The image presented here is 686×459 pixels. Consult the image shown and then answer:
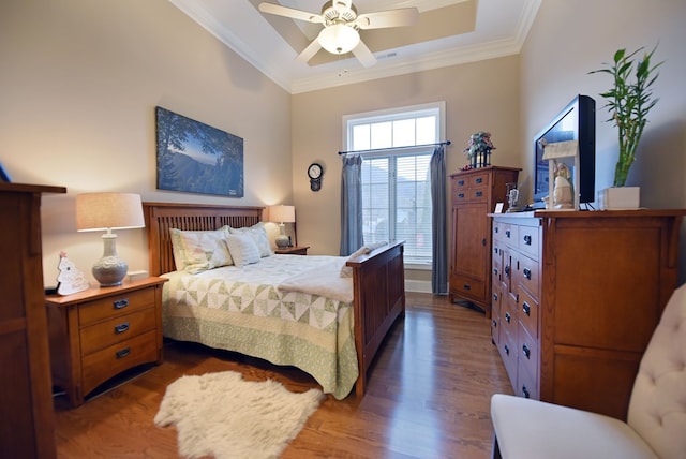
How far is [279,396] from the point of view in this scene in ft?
5.78

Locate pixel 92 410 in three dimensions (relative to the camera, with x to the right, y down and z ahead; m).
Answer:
(-1.52, 1.10, 1.65)

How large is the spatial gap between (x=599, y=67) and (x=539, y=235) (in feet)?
4.52

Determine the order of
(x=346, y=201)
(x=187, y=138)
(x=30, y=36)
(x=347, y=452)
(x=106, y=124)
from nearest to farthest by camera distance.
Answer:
(x=347, y=452), (x=30, y=36), (x=106, y=124), (x=187, y=138), (x=346, y=201)

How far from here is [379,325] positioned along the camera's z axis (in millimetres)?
2258

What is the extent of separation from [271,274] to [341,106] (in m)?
3.15

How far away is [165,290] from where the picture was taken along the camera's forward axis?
2.32m

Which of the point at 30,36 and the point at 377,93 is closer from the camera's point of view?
the point at 30,36

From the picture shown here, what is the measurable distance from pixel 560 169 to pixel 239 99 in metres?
3.54

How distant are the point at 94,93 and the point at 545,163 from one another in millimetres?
3490

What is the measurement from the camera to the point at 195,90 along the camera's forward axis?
2920 millimetres

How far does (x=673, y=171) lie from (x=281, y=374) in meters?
2.49

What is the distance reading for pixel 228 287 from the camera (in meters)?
2.14

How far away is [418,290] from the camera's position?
13.5ft

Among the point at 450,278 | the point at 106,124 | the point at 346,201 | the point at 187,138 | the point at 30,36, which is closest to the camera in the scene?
the point at 30,36

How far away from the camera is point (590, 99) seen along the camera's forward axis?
1.44 metres

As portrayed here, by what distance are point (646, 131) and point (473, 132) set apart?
8.30ft

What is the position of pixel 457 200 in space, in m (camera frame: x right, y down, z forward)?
(1.46, -0.38, 3.49)

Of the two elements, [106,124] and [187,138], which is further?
[187,138]

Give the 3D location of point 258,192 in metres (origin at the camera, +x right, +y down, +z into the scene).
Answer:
(-1.22, -0.54, 3.96)

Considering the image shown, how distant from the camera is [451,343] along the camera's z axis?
246 centimetres

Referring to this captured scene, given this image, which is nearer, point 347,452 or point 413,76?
point 347,452

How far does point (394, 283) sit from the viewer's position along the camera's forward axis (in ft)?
9.30
